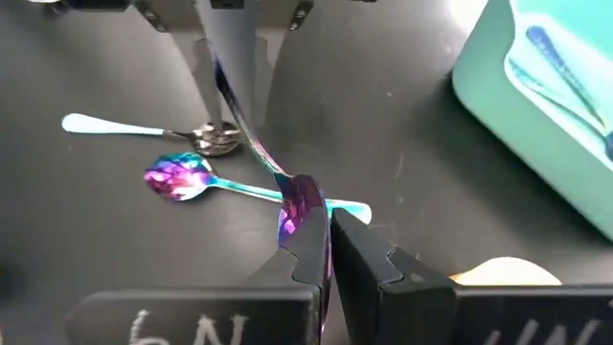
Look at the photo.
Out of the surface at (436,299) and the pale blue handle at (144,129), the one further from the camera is the pale blue handle at (144,129).
